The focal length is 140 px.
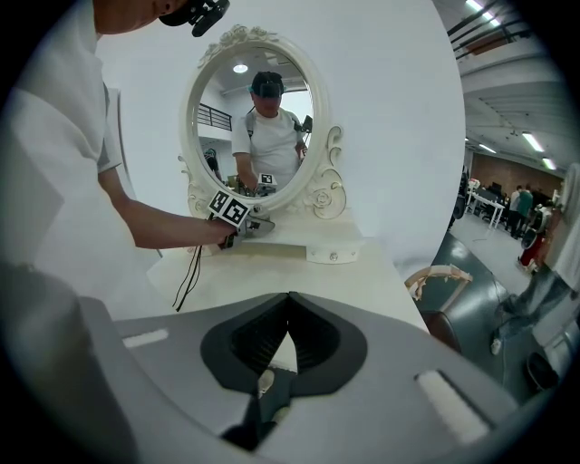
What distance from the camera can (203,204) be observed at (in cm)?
53.4

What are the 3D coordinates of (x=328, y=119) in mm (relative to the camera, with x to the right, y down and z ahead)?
(115, -328, 332)

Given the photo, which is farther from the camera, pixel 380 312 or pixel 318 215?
pixel 318 215

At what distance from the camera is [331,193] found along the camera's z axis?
443 millimetres

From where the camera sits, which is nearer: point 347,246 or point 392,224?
point 347,246

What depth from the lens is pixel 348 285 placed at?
1.203ft

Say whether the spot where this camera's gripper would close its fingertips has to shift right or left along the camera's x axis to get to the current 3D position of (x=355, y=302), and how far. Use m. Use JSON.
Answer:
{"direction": "right", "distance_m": 0.181}

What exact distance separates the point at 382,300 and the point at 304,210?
379 millimetres

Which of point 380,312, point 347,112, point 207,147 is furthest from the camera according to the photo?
point 207,147

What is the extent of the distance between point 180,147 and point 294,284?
2.216ft

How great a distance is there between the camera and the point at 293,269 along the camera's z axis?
445 millimetres

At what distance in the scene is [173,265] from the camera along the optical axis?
0.50m

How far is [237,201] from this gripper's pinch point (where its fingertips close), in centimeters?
28.3

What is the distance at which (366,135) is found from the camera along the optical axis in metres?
0.36

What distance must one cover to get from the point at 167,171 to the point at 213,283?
0.60 m

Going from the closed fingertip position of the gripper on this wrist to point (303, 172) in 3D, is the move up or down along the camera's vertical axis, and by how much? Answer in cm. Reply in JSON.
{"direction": "up", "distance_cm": 24.1}

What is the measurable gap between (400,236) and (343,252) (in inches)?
13.80

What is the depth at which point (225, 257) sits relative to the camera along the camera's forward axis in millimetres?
526

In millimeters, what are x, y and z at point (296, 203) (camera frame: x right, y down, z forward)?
(26, -96, 487)

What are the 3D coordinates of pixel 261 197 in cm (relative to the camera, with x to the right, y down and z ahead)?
(-10.8, -12.7, 51.3)

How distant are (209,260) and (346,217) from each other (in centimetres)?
56.8

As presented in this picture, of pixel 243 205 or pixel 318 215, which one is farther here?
pixel 318 215

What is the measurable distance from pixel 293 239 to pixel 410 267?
70.2 cm

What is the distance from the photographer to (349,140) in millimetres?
380

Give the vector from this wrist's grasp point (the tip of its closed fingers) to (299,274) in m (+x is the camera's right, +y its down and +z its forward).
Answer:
(0.039, 0.088, 0.320)

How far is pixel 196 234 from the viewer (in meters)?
0.29

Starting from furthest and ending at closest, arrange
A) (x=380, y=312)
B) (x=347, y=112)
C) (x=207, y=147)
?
(x=207, y=147) → (x=347, y=112) → (x=380, y=312)
